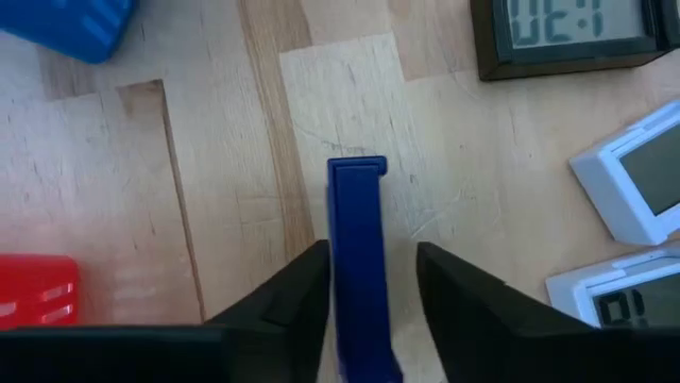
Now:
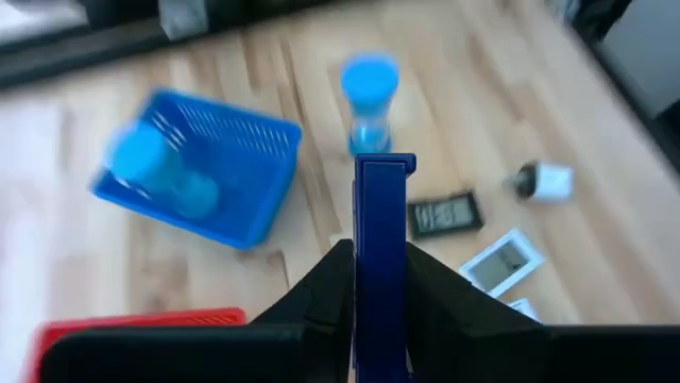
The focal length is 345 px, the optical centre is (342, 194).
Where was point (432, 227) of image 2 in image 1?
[544, 40]
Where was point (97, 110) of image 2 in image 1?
out of view
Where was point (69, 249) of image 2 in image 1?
out of view
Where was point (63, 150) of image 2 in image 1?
out of view
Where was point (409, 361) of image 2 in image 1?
on the gripper
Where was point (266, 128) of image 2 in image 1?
out of view
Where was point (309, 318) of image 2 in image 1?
on the gripper
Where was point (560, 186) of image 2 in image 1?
out of view
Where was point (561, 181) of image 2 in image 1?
out of view
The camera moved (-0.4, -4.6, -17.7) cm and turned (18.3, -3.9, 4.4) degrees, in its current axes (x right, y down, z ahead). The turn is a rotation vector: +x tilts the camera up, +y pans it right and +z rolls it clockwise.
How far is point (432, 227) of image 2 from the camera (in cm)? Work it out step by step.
In image 1: (544, 40)
Lens distortion: small
With the camera's turn undone = (544, 40) rotated by (-18.3, 3.9, -4.4) degrees = (549, 141)
Parallax in x = 549 - 432 = 117 px
Pixels from centre = 549 - 342 = 207 px
Depth = (focal length * move right - pixels from centre * move ahead) / parallax = (345 * (-0.4) - 207 * (-17.7)) / 117 = (-138 - (-3663.9)) / 117 = 3525.9 / 117 = 30.1 cm
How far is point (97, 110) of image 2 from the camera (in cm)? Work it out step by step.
In image 1: out of view, so can't triangulate
Depth ~ 40.7 cm
